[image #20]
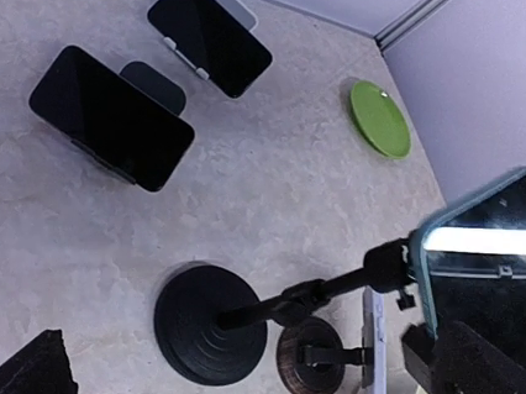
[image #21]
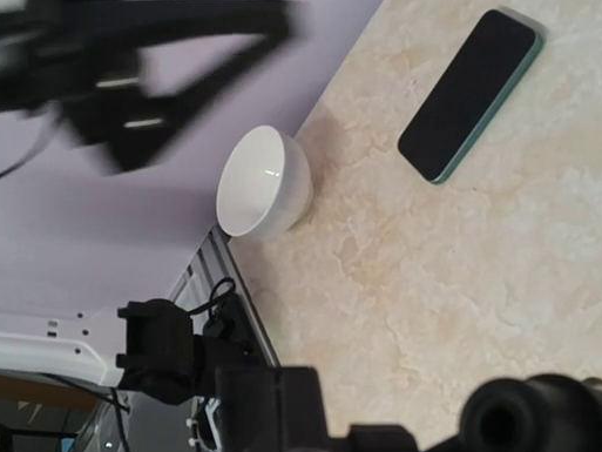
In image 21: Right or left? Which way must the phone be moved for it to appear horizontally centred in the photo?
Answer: left
